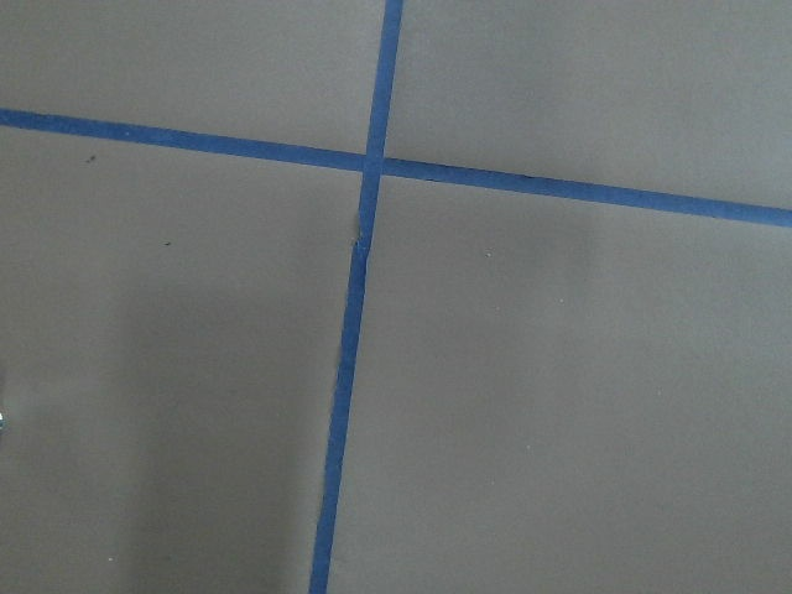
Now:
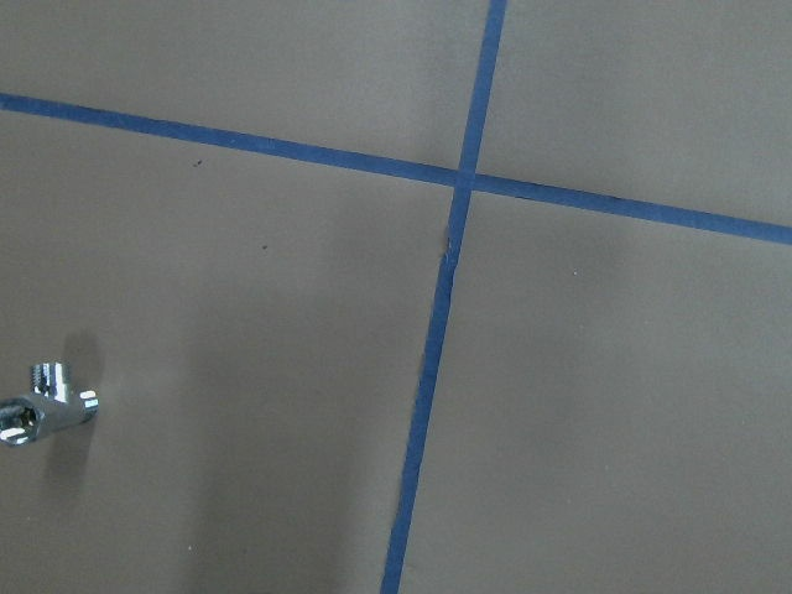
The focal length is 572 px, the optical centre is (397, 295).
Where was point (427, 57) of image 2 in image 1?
[327, 37]
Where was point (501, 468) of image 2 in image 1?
[425, 455]
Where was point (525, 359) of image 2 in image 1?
[443, 345]
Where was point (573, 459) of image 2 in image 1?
[496, 442]
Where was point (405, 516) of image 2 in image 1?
[330, 511]
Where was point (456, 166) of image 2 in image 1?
[363, 150]
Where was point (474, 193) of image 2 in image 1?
[383, 178]
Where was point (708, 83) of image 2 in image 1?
[614, 54]
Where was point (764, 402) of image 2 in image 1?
[680, 373]
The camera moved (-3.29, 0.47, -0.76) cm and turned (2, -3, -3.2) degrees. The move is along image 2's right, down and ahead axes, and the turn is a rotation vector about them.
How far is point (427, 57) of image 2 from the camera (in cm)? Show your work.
Match in image 1: (327, 37)
Lens distortion: small
With the camera's turn undone = (327, 37) rotated by (-2, 3, 3.2) degrees = (372, 59)
Parallax in x = 372 - 427 = -55 px
Pixels from centre = 372 - 397 = -25 px
Depth = (focal length · move right - pixels from centre · move ahead) / parallax = (572 · (-3.29) - (-25) · (-0.76)) / (-55) = (-1881.88 - 19) / (-55) = -1900.88 / (-55) = 34.6 cm
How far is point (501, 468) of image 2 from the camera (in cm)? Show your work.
Match in image 1: (425, 455)
Lens distortion: small
With the camera's turn undone = (425, 455) rotated by (-2, 3, 3.2) degrees = (446, 480)
Parallax in x = 446 - 501 = -55 px
Pixels from centre = 446 - 397 = 49 px
Depth = (focal length · move right - pixels from centre · move ahead) / parallax = (572 · (-3.29) - 49 · (-0.76)) / (-55) = (-1881.88 - (-37.24)) / (-55) = -1844.64 / (-55) = 33.5 cm
